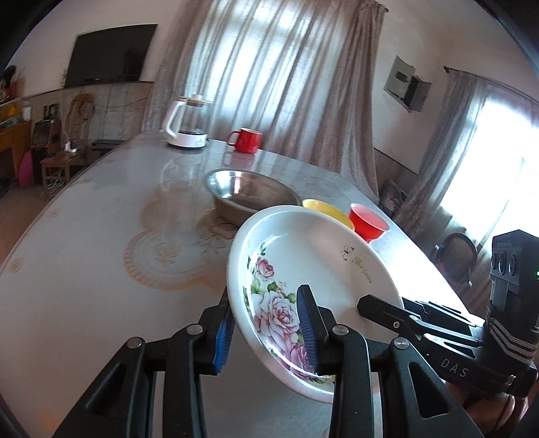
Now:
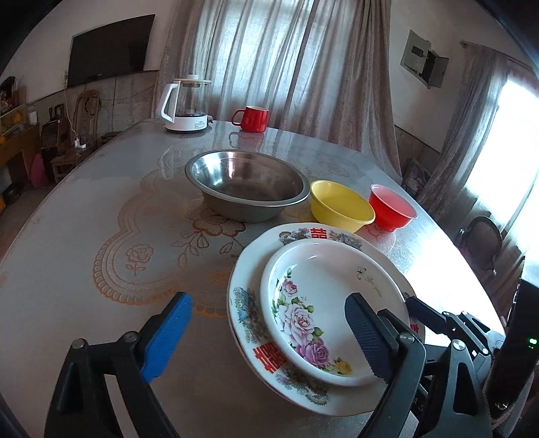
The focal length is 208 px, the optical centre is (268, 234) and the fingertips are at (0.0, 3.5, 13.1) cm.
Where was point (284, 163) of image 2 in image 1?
[282, 184]
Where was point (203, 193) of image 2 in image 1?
[217, 204]
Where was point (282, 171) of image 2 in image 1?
[280, 191]
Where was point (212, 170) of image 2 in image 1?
[223, 185]
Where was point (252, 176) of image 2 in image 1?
[254, 193]
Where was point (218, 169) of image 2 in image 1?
[227, 185]
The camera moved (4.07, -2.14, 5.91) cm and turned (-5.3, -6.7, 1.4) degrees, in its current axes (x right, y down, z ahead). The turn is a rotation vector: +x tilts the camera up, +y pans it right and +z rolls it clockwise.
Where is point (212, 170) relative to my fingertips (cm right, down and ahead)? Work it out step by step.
Match in image 1: (223, 185)
Lens distortion: small
Without the rotation = (223, 185) rotated by (5.3, 6.7, -1.4) degrees = (246, 166)
Shift in x = 246 - 212 = 34 px
Pixels from centre = 246 - 268 = -22 px
Depth = (focal length × move right - pixels from centre × move ahead) / shift = (208 × 4.07 - (-22) × 5.91) / 34 = (846.56 - (-130.02)) / 34 = 976.58 / 34 = 28.7 cm
Right of the camera ≈ -8.1 cm
Down from the camera ≈ -9.5 cm
Offset = (right, down, depth) - fingertips = (-8.1, -9.5, 28.7) - (0.0, 3.5, 13.1) = (-8.1, -13.0, 15.6) cm
Would closing now pinch that exact spot? no
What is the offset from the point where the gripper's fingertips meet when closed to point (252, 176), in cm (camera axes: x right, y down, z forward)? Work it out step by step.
Match in image 1: (254, 193)
Lens distortion: small
Without the rotation = (254, 193) rotated by (5.3, 6.7, -1.4) degrees = (277, 173)
Shift in x = 277 - 252 = 25 px
Pixels from centre = 277 - 268 = 9 px
Depth = (focal length × move right - pixels from centre × move ahead) / shift = (208 × 4.07 - 9 × 5.91) / 25 = (846.56 - 53.19) / 25 = 793.37 / 25 = 31.7 cm
Right of the camera ≈ -2.4 cm
Down from the camera ≈ -9.3 cm
Offset = (right, down, depth) - fingertips = (-2.4, -9.3, 31.7) - (0.0, 3.5, 13.1) = (-2.4, -12.8, 18.6) cm
Would closing now pinch that exact spot? no
